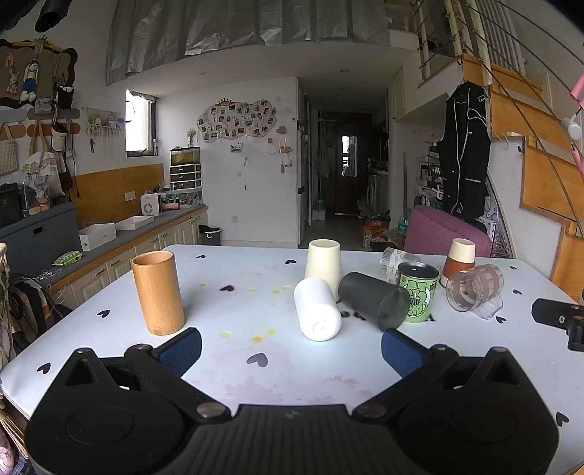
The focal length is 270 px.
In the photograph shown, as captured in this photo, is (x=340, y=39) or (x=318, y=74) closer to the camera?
(x=340, y=39)

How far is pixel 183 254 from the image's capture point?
735mm

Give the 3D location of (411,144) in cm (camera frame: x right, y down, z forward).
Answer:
(119.5, -121.8, 233.1)

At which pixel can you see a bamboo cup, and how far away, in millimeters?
(157, 292), 358 millimeters

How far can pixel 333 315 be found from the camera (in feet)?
1.183

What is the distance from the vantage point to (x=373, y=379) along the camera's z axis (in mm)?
304

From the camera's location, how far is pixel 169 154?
2810mm

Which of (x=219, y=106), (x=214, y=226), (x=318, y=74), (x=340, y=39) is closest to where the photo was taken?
(x=340, y=39)

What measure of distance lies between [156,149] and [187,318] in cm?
312.0

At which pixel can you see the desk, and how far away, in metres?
(256, 365), 0.333 metres

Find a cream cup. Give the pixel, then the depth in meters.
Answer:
(324,263), 0.458 meters

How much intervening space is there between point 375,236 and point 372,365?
2.709m

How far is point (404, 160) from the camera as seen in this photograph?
2.422 metres

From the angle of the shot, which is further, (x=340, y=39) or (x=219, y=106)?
(x=219, y=106)

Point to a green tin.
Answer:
(417, 292)

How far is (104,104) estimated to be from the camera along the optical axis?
170.8 centimetres

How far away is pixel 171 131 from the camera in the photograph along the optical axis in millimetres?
2708

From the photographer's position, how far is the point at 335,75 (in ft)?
7.328

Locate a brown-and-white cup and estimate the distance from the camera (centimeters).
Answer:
(460, 259), 48.5 centimeters

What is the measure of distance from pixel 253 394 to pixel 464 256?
475 mm

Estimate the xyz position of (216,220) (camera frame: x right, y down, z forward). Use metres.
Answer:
(-0.873, -0.527, 3.050)

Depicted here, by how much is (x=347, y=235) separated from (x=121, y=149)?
290.4cm
